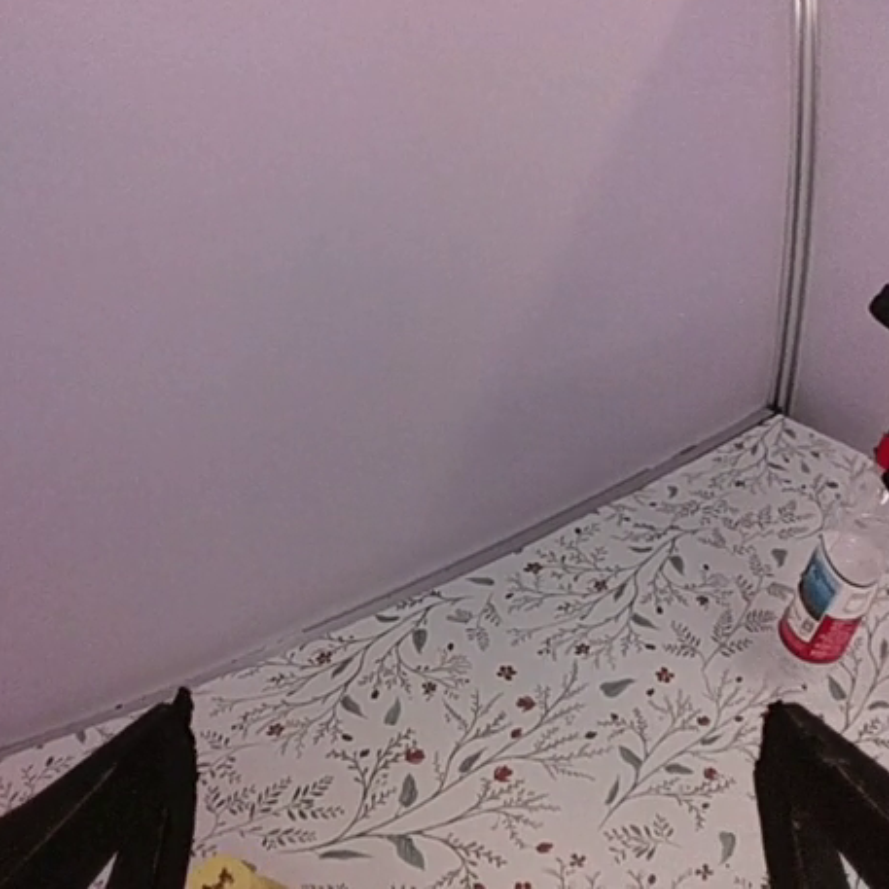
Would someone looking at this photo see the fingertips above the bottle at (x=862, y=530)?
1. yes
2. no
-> 2. no
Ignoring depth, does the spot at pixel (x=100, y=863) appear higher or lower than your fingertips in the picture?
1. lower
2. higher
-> 1. lower
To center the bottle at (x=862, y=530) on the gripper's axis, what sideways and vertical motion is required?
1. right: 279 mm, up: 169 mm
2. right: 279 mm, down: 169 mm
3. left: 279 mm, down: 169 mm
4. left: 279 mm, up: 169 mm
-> 2. right: 279 mm, down: 169 mm
